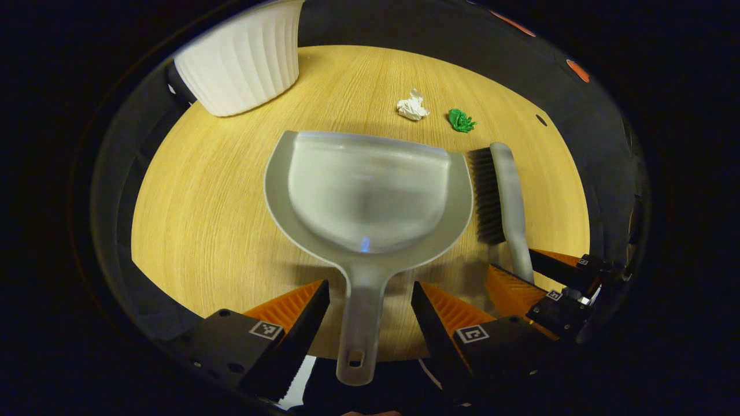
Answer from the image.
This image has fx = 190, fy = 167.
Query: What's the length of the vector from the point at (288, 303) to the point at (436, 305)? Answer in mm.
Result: 98 mm
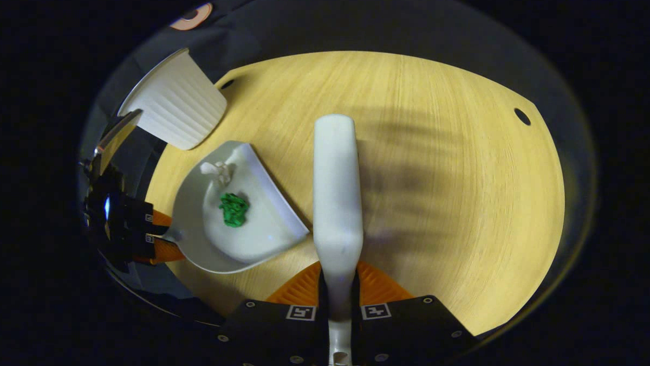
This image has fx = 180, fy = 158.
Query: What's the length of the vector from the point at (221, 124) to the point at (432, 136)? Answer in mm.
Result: 337 mm
